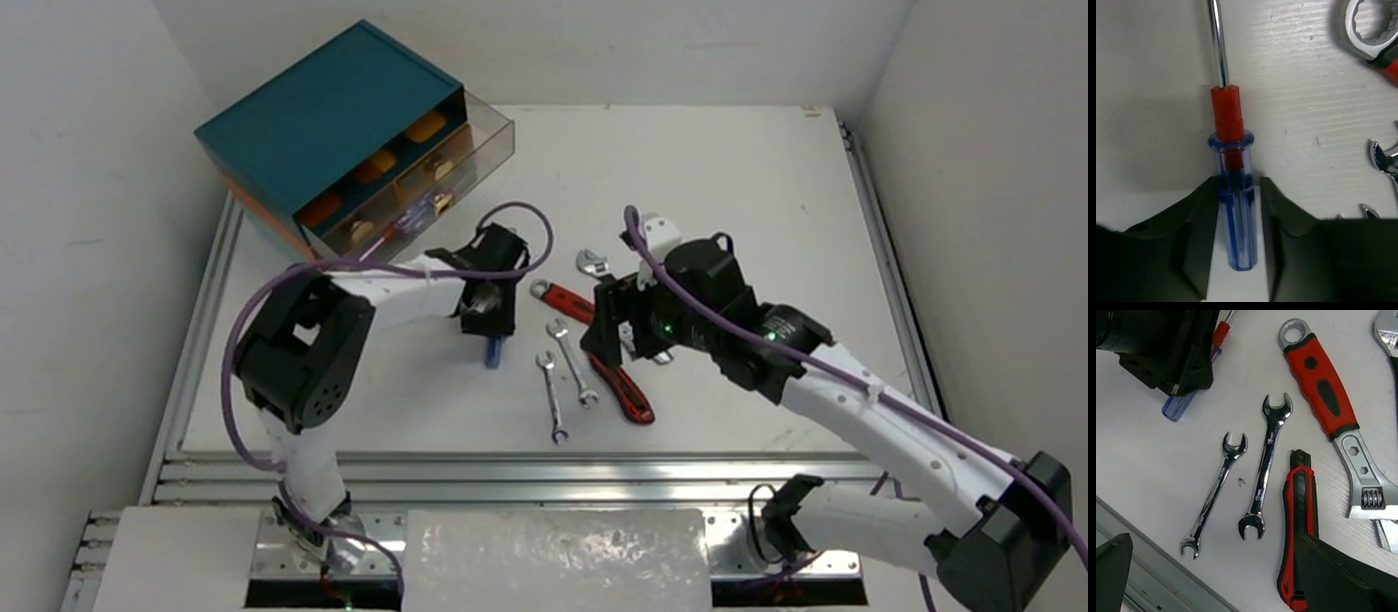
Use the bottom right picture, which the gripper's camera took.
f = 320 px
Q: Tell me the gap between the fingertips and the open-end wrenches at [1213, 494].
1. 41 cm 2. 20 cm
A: 2. 20 cm
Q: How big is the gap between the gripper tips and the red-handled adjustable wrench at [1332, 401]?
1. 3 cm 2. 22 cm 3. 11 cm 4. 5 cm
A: 2. 22 cm
